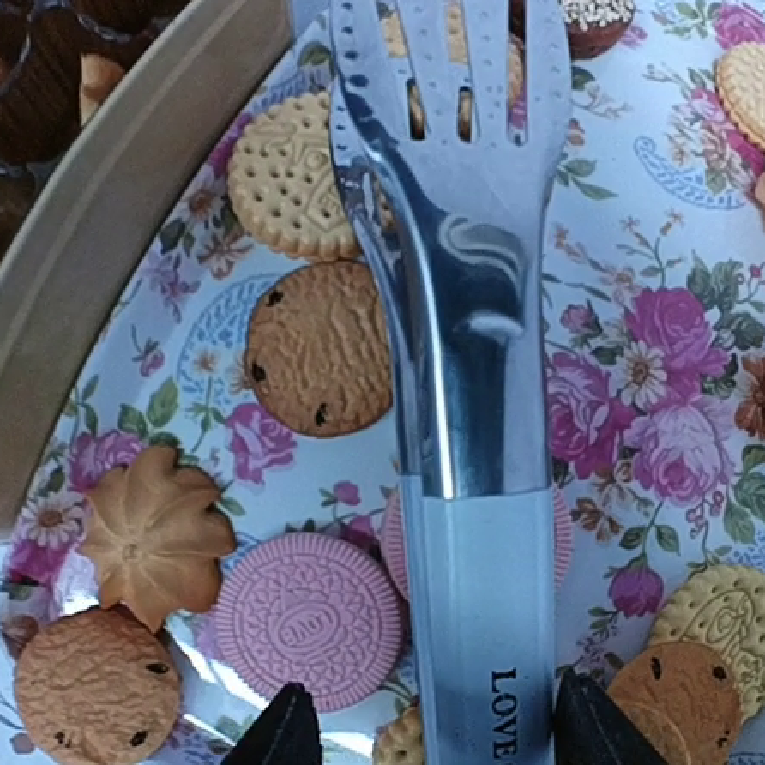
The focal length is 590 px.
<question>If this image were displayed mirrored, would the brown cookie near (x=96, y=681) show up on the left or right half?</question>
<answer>right</answer>
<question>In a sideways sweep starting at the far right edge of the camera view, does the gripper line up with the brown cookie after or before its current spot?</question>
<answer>after</answer>
